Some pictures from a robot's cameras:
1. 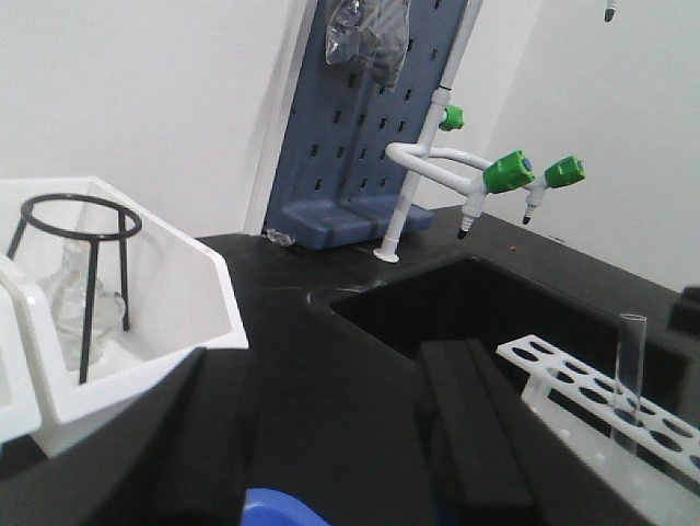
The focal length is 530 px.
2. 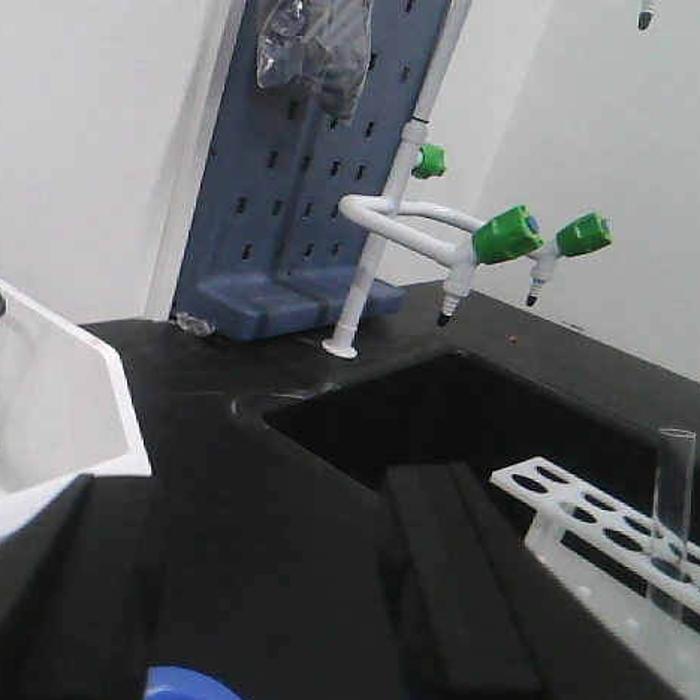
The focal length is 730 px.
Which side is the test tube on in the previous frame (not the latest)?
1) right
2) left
1) right
